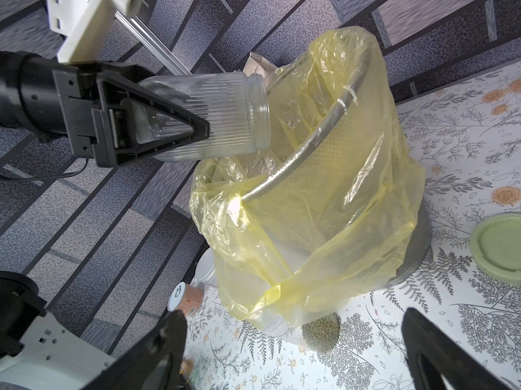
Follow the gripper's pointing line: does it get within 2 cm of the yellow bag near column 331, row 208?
no

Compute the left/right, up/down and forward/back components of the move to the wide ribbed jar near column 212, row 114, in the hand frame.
7.5 cm left, then 6.1 cm up, then 15.1 cm forward

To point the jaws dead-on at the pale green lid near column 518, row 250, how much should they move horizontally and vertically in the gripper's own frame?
26.1 cm right, then 7.7 cm down

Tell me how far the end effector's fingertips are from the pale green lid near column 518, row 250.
approximately 30.6 cm

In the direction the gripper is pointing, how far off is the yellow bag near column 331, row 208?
approximately 10.1 cm

